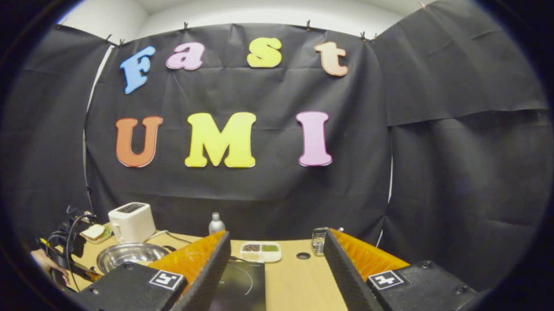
Not the pixel distance, the real one: how far is point (412, 178) from point (172, 224) (metres)? 1.270 metres.
Between point (198, 102) and point (412, 178), which is nearer the lens? Point (412, 178).
So how far is point (206, 200) from point (198, 102) (metres)? 0.598 metres.
What's the z-distance of point (194, 170) from the camera (metres)? 0.885 metres.
From this vantage point, how far off is point (206, 200) (metres)? 0.865 metres.
Say the depth of point (172, 224). I need it in metres. 0.831 metres.
Calculate the distance from point (194, 170) to point (167, 65). I need it in metres. 0.777 metres.
How far does point (167, 65) lie from the point of view of this shot (metres)? 0.884 metres.
